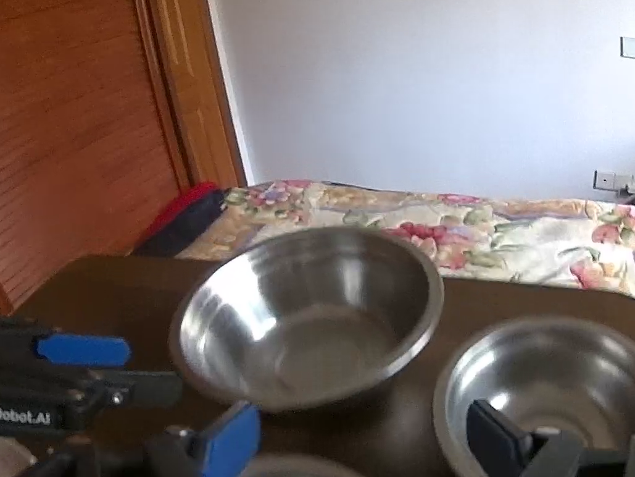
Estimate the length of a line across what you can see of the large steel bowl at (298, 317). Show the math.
Real size ≈ 15.6 cm
Edge pixels: (170, 354), (442, 283)
Apparent size = sqrt((442 - 170)^2 + (354 - 283)^2) = 281 px
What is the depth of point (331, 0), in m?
1.619
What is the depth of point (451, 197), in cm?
126.9
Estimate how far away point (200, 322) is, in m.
0.264
